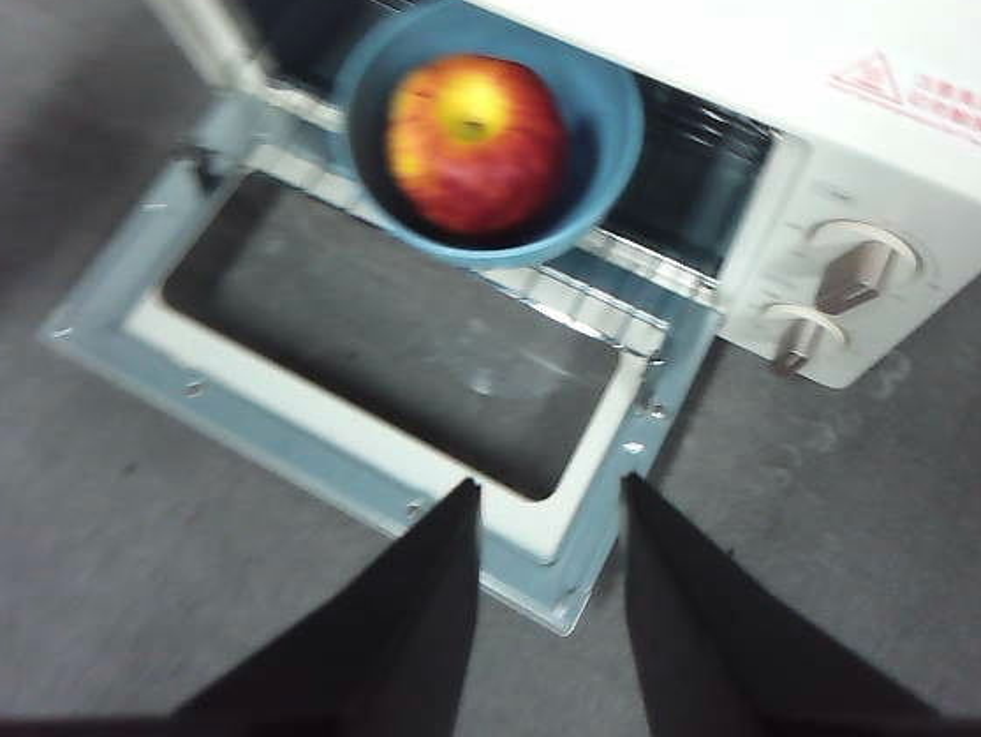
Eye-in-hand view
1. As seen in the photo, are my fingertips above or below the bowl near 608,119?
below
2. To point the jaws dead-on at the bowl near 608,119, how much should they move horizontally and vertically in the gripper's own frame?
2.4 centimeters to the right, 2.9 centimeters up
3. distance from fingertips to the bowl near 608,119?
22.3 centimeters
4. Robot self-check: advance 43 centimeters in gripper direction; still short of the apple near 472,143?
no
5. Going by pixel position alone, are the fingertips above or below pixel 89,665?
above
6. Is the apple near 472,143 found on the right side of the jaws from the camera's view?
no
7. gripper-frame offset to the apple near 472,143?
2.9 centimeters to the left, 2.2 centimeters up, 20.3 centimeters forward
